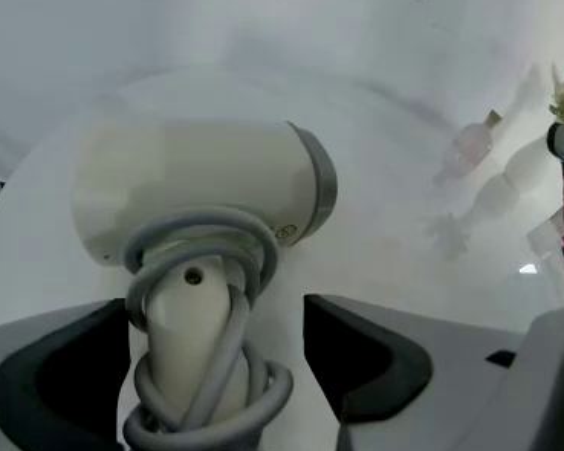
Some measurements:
Q: Camera distance of point (55,92)?
A: 0.33 m
Q: How far does point (142,0) lie from the point of view of this shot?
A: 0.24 m
Q: For this image, is point (165,80) less than 0.4 m away from the camera? Write 1 for yes and 0 for no.
A: 1
